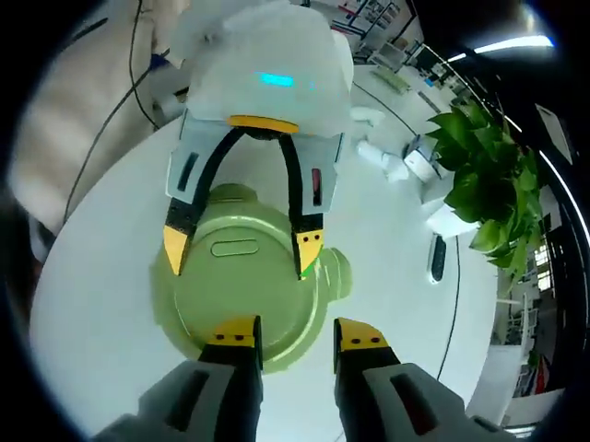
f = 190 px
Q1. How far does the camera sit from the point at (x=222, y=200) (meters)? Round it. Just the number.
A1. 0.18

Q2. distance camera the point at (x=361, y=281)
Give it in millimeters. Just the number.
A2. 285

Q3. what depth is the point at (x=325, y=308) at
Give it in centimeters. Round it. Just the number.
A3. 17

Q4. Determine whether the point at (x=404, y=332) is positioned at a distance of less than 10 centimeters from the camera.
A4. no

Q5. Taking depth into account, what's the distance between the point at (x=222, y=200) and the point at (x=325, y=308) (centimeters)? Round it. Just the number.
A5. 14

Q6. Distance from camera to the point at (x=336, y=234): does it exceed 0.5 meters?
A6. no

